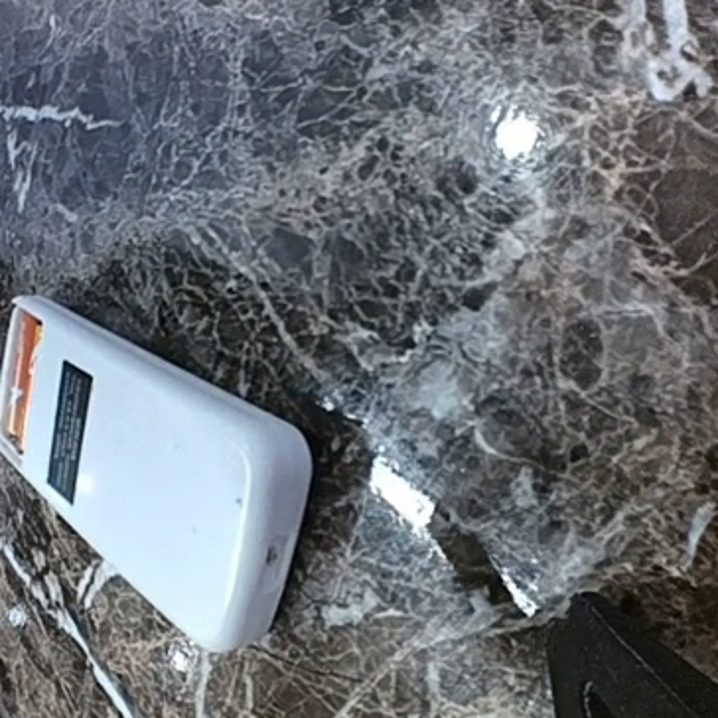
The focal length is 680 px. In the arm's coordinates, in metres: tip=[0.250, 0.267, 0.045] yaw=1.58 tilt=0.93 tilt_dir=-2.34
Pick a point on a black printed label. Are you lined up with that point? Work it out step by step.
Black printed label: at (75, 383)
Spot straight below the gripper: (405, 588)
Error right in the picture ≈ -0.089 m
Error up in the picture ≈ 0.041 m
Picture right, in the arm's axes = (cos(yaw), sin(yaw)) = (cos(1.58), sin(1.58)) = (-0.009, 1.000)
Picture up, in the arm's axes = (-sin(yaw), cos(yaw)) = (-1.000, -0.009)
Move = error right × picture right + error up × picture up = -0.089 × (-0.009, 1.000) + 0.041 × (-1.000, -0.009) = (-0.040, -0.089) m
New position = tip + move = (0.250, 0.267) + (-0.040, -0.089) = (0.210, 0.178) m
Distance to move = √((-0.040)² + (-0.089)²) = 0.098 m
Lined up (within 0.02 m)? 0.098 ≥ 0.02, so no
